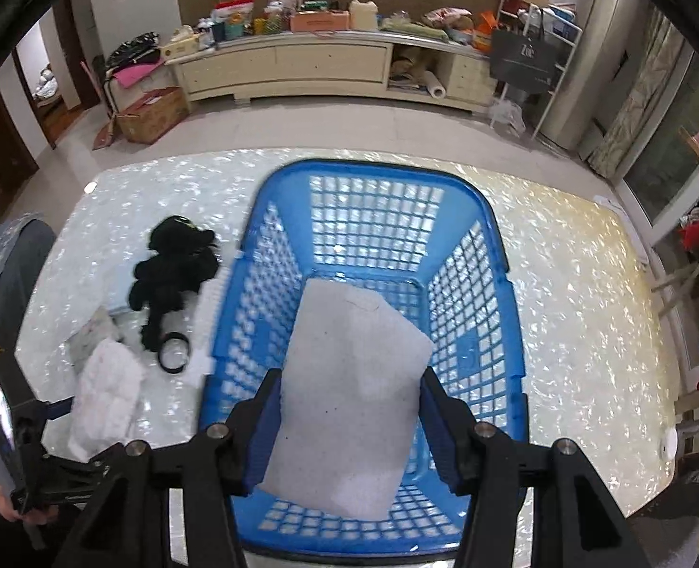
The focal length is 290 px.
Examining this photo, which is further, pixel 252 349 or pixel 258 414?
pixel 252 349

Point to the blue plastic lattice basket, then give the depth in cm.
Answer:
(468, 279), 20.9 cm

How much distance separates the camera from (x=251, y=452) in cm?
7.1

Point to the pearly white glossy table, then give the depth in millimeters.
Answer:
[578, 318], 308 millimeters

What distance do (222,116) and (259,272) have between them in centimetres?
150.5

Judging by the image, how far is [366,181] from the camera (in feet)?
0.72

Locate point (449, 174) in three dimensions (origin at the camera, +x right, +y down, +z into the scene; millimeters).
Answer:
(77, -86, 207)

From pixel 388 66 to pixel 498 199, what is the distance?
122.3cm

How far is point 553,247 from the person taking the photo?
365 mm

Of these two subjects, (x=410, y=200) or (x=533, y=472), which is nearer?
(x=533, y=472)

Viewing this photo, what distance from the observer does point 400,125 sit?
1243mm

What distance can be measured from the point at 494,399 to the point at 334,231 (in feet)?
0.62

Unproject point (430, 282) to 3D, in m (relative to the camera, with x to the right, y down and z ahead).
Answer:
(0.082, -0.002, 0.285)

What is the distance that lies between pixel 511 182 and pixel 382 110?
1137mm

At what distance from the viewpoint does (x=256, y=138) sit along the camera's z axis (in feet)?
3.78

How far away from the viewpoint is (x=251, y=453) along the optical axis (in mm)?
70

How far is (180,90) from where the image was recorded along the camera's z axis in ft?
3.73

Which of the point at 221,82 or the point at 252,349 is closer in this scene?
the point at 252,349

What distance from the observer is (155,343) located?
268 millimetres
